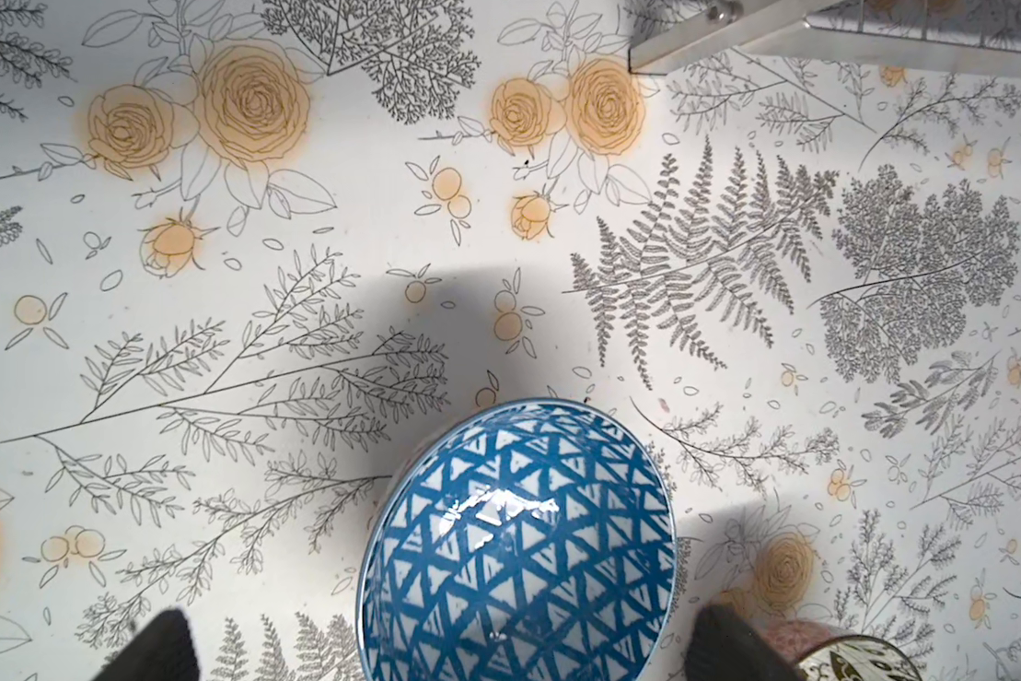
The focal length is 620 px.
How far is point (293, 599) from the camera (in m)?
0.239
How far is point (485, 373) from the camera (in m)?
0.259
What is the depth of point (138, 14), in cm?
21.0
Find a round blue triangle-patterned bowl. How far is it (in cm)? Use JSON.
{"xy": [521, 557], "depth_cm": 25.6}
